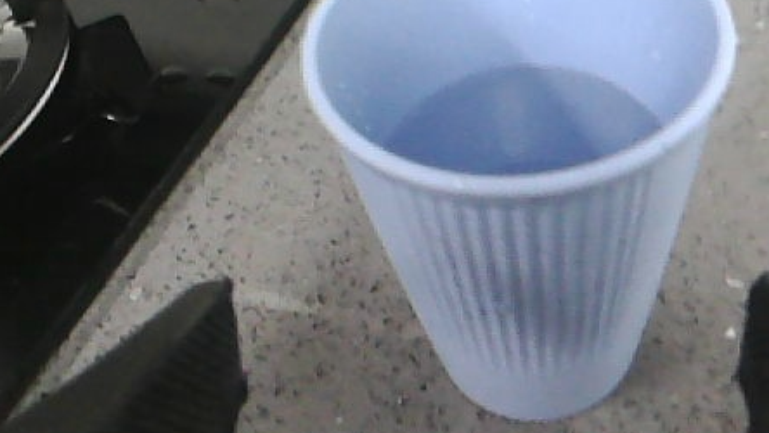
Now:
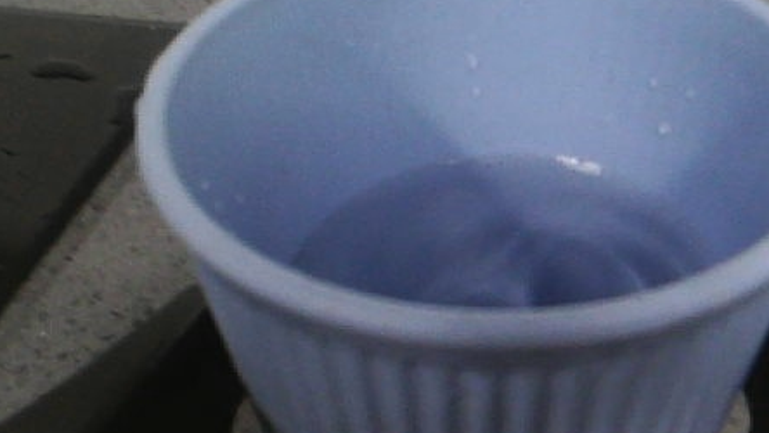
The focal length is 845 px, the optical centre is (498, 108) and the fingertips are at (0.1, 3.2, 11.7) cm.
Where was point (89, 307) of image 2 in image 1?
[289, 104]
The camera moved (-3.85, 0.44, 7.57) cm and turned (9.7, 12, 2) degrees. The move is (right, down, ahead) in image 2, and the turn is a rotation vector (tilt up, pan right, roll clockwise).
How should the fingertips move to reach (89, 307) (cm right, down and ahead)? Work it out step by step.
In image 1: (289, 104)
Lens distortion: small
Without the rotation = (289, 104) rotated by (-9.7, -12, -2) degrees = (85, 266)
Shift in y = 266 − 307 = -41 px
Pixels from centre = 266 − 108 = 158 px
Depth = (focal length × move down − pixels from centre × move ahead) ÷ shift = (845 × 0.44 − 158 × 7.57) ÷ (-41) = (371.8 − 1196.06) ÷ (-41) = -824.26 ÷ (-41) = 20.1 cm
Right of the camera = (x − centre x) × depth ÷ focal length = (89 − 498) × 20.1 ÷ 845 = -9.7 cm
Down from the camera = (y − centre y) × depth ÷ focal length = (307 − 108) × 20.1 ÷ 845 = 4.7 cm
From the fingertips = (right, down, depth) − fingertips = (-9.7, 4.7, 20.1) − (0.1, 3.2, 11.7) = (-9.8, 1.5, 8.4) cm
Between the fingers? no
